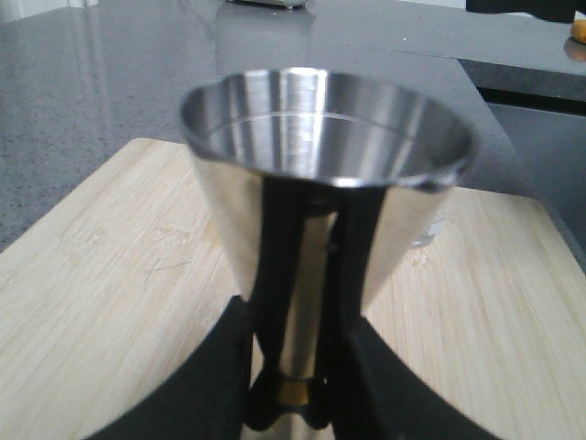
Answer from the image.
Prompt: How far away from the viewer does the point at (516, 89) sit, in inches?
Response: 27.8 inches or so.

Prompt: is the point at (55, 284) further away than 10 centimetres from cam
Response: Yes.

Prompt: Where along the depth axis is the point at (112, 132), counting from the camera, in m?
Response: I'd say 0.361 metres.

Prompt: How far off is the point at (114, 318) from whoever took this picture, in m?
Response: That's 0.178 metres.

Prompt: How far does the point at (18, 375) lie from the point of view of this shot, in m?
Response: Roughly 0.153 metres from the viewpoint.

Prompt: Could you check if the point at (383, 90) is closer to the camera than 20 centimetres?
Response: Yes.

